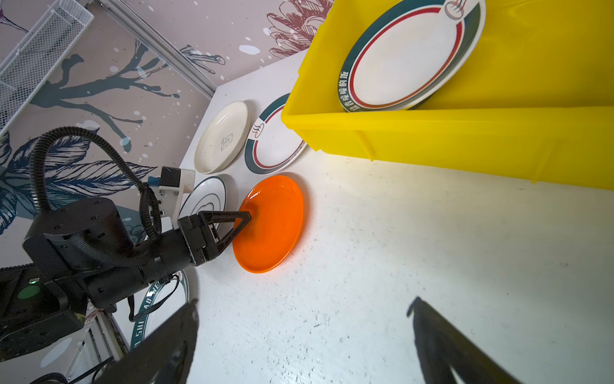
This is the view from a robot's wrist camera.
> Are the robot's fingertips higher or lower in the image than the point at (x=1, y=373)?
In the image, the robot's fingertips appear higher than the point at (x=1, y=373).
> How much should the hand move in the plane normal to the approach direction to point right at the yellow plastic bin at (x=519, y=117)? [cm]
Go 13.6 cm right and 6.4 cm up.
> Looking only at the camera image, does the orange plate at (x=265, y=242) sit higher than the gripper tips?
Yes.
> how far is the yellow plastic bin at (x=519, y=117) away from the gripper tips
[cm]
approx 16.8 cm
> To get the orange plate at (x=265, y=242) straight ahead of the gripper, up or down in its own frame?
It's down in the gripper's frame.
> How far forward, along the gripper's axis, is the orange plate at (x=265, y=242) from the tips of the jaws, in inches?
Roughly 8.4 in.
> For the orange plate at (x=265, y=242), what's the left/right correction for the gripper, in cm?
It comes to 6.2 cm left.
